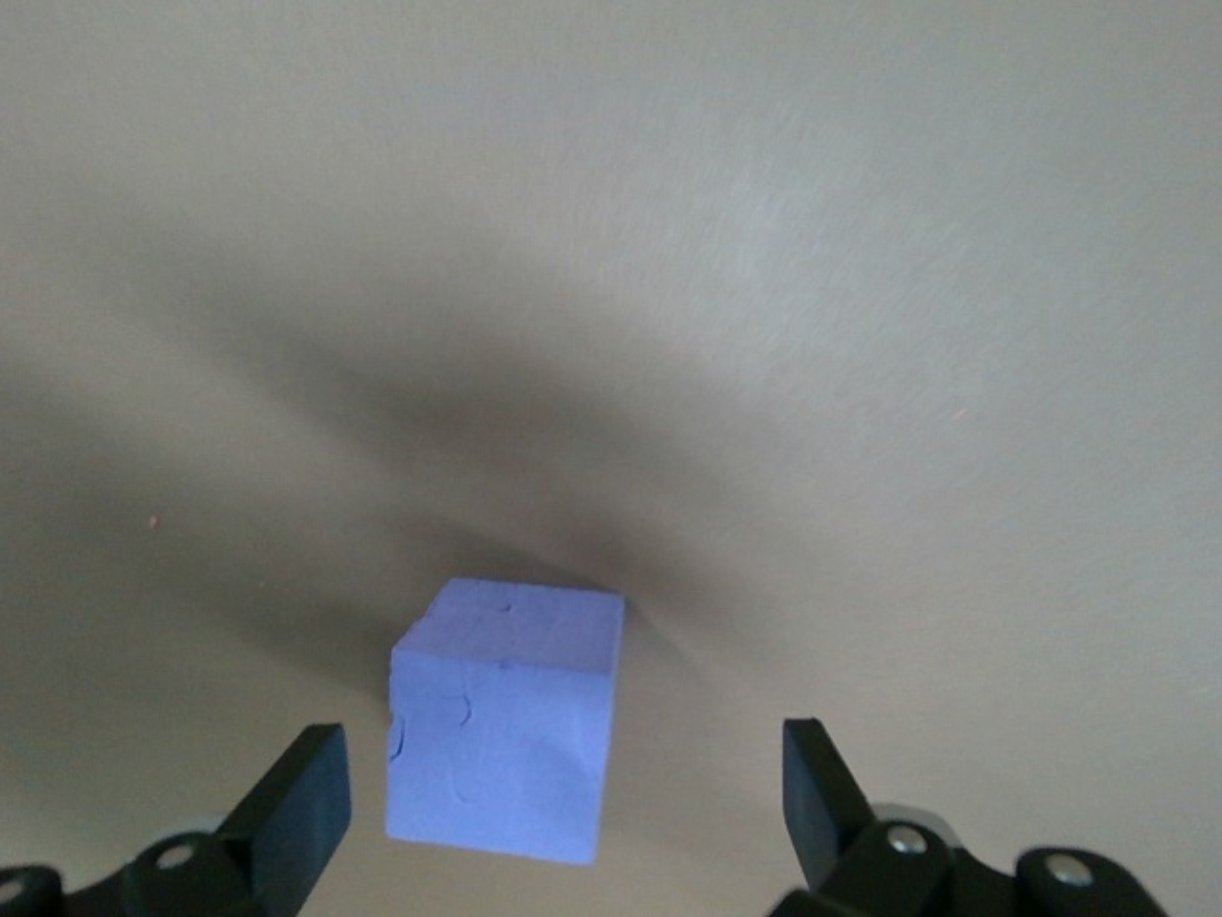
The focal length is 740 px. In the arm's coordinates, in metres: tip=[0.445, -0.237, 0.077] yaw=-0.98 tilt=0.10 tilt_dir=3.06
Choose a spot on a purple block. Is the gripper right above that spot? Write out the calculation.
Purple block: pixel (503, 677)
Where the gripper would land: (581, 657)
Error right in the picture ≈ -0.021 m
Error up in the picture ≈ -0.003 m
Picture right, in the arm's axes = (cos(yaw), sin(yaw)) = (cos(-0.98), sin(-0.98)) = (0.557, -0.830)
Picture up, in the arm's axes = (-sin(yaw), cos(yaw)) = (0.830, 0.557)
Move = error right * picture right + error up * picture up = -0.021 * (0.557, -0.830) + (-0.003) * (0.830, 0.557) = (-0.014, 0.016) m
Target = tip + move = (0.445, -0.237) + (-0.014, 0.016) = (0.431, -0.221) m
Distance to move = sqrt((-0.014)^2 + 0.016^2) = 0.021 m
Lined up (within 0.02 m)? 0.021 >= 0.02, so no
